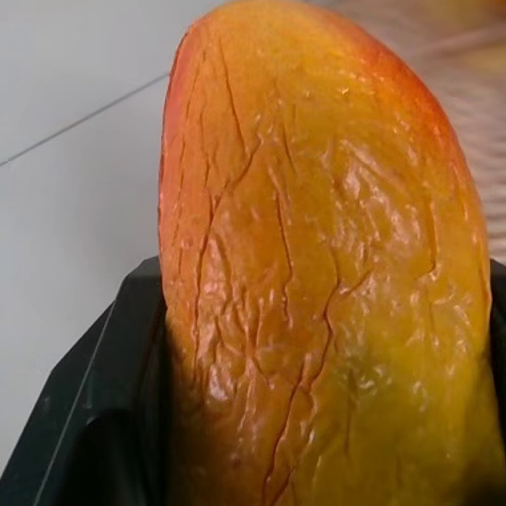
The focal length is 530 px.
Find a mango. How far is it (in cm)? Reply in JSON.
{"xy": [324, 254], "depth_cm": 6.2}
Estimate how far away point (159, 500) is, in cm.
6.4
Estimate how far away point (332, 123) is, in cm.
6.7
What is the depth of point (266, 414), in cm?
6.0
